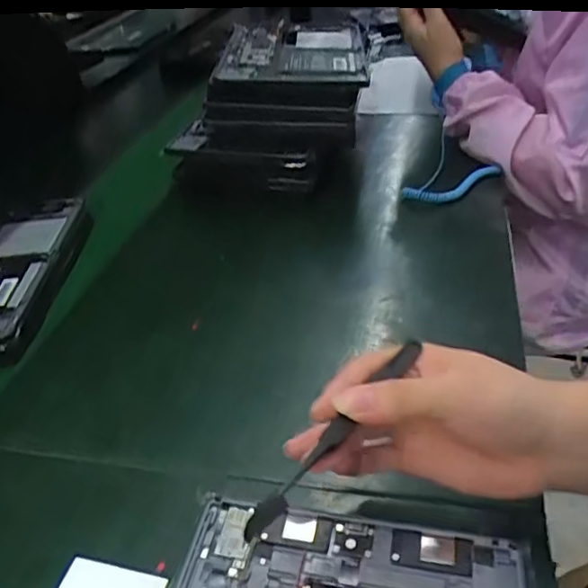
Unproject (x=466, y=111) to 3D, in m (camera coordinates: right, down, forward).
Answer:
(0.206, -0.219, 0.719)

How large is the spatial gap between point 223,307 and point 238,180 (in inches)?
6.81

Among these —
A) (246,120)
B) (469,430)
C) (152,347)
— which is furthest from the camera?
(246,120)

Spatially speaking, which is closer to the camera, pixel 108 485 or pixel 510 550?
pixel 510 550

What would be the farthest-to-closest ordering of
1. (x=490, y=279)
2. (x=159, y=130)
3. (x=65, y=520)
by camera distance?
(x=159, y=130)
(x=490, y=279)
(x=65, y=520)

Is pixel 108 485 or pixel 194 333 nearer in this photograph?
pixel 108 485

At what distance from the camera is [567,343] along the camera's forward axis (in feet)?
3.00

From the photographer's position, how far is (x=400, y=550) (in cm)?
30.9

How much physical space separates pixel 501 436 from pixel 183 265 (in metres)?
0.36

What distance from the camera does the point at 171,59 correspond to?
1126mm

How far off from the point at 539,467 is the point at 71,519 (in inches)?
10.63

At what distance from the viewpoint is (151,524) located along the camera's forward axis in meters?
0.36

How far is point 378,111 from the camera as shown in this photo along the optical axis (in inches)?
33.80

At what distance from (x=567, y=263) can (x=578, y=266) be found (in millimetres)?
16

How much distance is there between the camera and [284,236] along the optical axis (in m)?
0.62

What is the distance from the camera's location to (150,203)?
0.69m

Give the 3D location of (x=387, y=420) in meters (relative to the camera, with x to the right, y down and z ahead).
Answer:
(0.045, 0.060, 0.286)

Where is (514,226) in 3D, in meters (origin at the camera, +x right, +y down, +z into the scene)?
(0.304, -0.094, 0.826)

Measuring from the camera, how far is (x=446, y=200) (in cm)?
64.8

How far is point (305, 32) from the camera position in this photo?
28.43 inches

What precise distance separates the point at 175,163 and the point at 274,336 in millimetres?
250

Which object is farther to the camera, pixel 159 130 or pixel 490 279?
pixel 159 130

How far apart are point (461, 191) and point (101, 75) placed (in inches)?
35.36
